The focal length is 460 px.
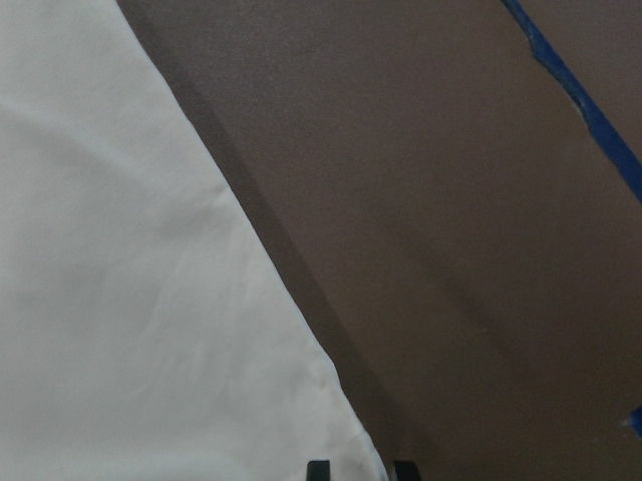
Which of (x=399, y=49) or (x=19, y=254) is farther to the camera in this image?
(x=399, y=49)

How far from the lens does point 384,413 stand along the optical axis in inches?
6.83

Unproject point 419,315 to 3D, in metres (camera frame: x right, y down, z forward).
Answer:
(0.038, 0.030, 0.182)

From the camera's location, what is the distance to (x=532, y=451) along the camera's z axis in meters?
0.170

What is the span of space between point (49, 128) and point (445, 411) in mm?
198

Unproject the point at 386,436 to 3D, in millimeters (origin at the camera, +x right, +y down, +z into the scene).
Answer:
(24, 73, 172)

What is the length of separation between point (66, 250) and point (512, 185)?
0.601 feet

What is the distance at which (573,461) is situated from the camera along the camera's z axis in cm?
16.9

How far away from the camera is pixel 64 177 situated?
0.192m

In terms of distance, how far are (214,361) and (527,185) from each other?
0.145 metres

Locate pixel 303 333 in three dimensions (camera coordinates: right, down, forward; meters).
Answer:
(-0.007, 0.036, 0.179)

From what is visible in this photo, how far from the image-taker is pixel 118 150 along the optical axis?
0.194m

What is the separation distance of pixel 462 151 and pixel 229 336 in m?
0.122

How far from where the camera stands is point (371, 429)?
0.172m

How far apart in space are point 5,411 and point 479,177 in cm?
20.5

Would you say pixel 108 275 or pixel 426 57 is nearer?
pixel 108 275

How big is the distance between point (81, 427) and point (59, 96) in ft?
0.447

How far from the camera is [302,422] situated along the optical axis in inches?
6.73

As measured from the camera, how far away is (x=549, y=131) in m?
0.198

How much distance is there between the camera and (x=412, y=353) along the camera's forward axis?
0.178 metres
